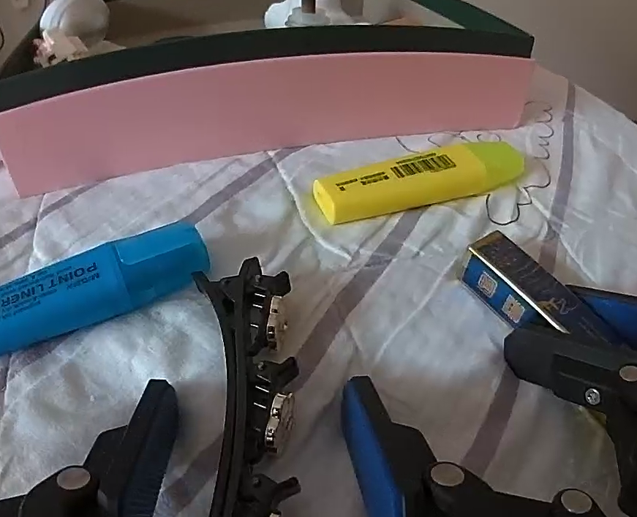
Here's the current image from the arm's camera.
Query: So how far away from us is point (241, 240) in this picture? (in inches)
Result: 6 in.
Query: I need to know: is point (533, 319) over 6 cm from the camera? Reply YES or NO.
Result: YES.
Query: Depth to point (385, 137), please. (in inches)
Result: 9 in.
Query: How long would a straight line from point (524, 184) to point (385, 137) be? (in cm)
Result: 7 cm.
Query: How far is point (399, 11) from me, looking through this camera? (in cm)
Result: 34 cm.
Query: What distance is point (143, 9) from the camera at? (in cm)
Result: 33 cm.
